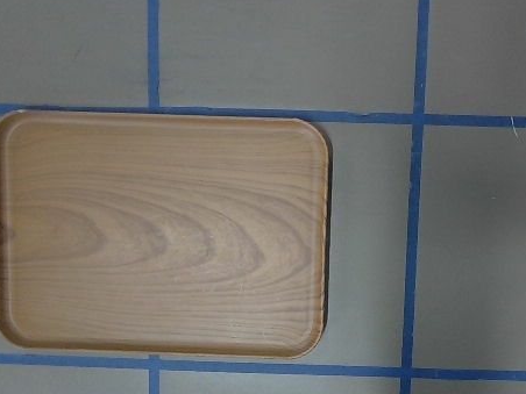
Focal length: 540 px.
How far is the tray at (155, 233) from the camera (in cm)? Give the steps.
Physical span ~ 22.4 cm
Edges: (154, 351), (162, 115)
Span in the image = sqrt((162 - 154)**2 + (351 - 115)**2) = 236 px
Depth = focal length * physical span / span in the image = 540 * 22.4 / 236 = 51.3 cm
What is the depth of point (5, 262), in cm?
51.0
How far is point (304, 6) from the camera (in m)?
0.487
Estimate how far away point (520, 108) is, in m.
0.494
